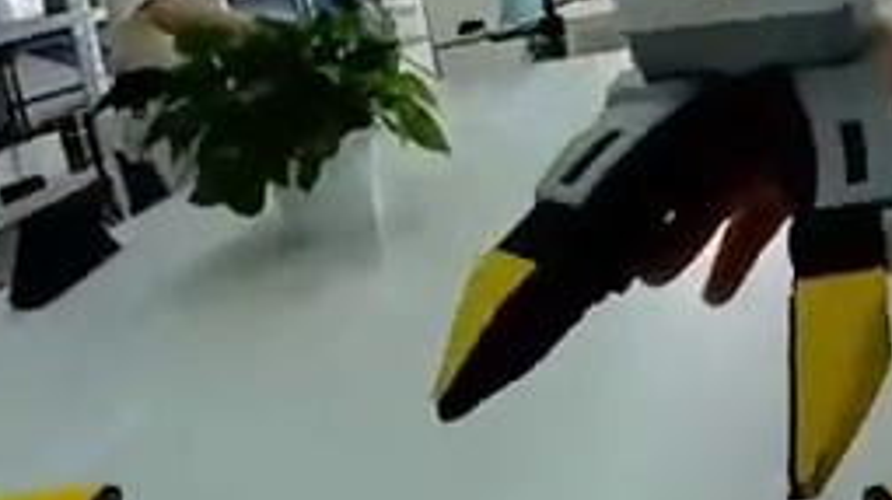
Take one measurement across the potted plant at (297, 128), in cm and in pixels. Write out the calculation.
Real size ≈ 26.0 cm
Edges: (290, 21), (305, 231)
Size in pixels = √((305 - 290)² + (231 - 21)²) = 211 px
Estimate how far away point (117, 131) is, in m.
1.498
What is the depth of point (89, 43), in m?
2.254
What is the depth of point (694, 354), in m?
0.496
